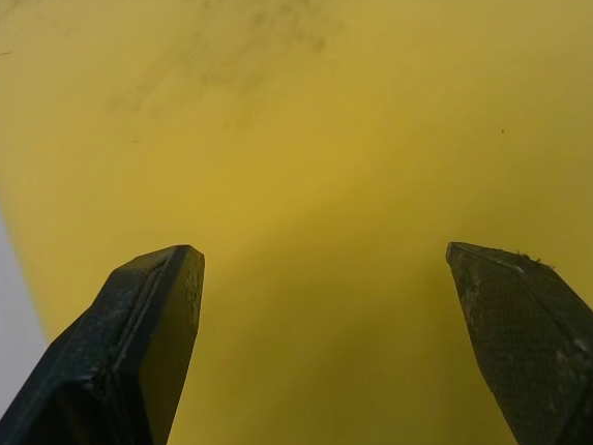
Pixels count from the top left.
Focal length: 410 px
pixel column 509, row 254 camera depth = 8.4 cm
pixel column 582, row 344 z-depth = 6.0 cm
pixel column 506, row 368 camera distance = 7.6 cm
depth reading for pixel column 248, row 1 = 19.2 cm
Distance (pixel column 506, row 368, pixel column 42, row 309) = 15.9 cm
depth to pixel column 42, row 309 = 15.5 cm
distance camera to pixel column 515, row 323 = 7.3 cm
